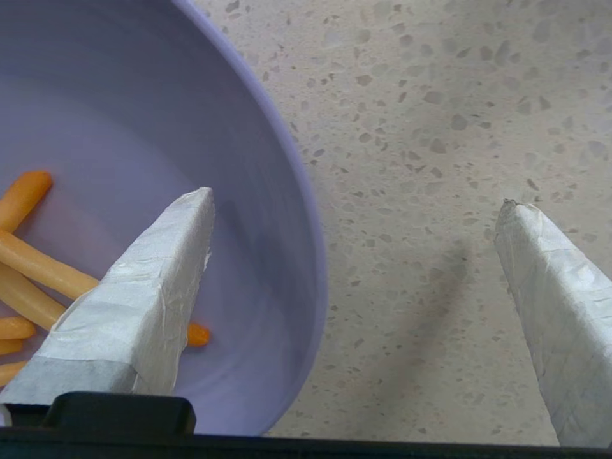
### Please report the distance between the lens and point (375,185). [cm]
13.3 centimeters.

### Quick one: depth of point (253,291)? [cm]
15.1 centimeters.

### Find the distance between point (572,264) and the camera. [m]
0.092 meters.

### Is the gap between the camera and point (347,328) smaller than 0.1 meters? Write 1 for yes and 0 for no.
0

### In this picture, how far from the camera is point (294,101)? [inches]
4.9 inches.

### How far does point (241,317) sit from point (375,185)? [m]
0.071 meters.

